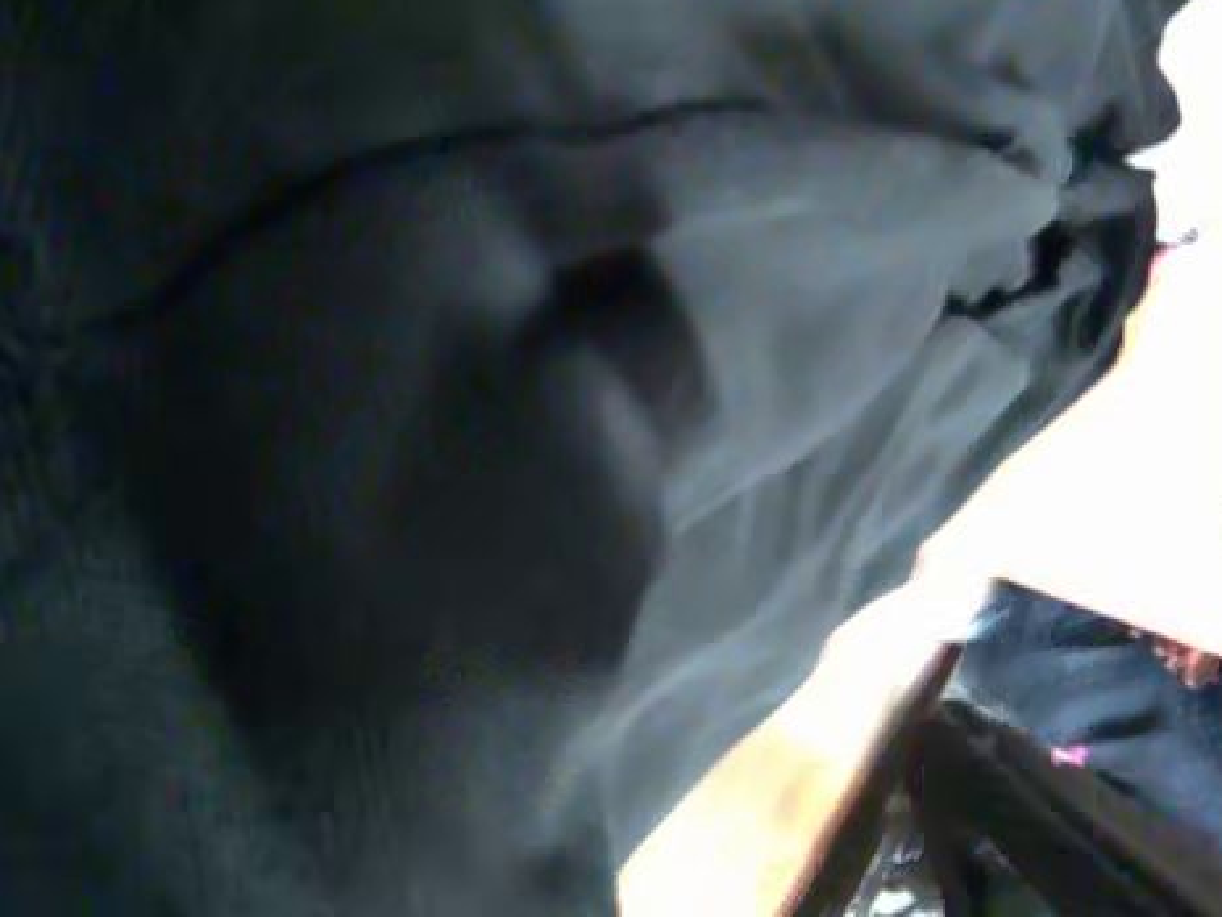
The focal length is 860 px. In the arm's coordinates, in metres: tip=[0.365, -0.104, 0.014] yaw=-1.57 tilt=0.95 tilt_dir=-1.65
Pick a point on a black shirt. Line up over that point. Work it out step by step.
Black shirt: pixel (404, 364)
Spot straight below the gripper: (575, 741)
Gap right in the picture ≈ -0.011 m
Gap up in the picture ≈ 0.048 m
Picture right, in the arm's axes = (cos(yaw), sin(yaw)) = (cos(-1.57), sin(-1.57)) = (0.001, -1.000)
Picture up, in the arm's axes = (-sin(yaw), cos(yaw)) = (1.000, 0.001)
Move = gap right × picture right + gap up × picture up = -0.011 × (0.001, -1.000) + 0.048 × (1.000, 0.001) = (0.048, 0.011) m
Target = tip + move = (0.365, -0.104) + (0.048, 0.011) = (0.413, -0.093) m
Distance to move = √(0.048² + 0.011²) = 0.049 m
Already lined up (within 0.02 m)? 0.049 ≥ 0.02, so no
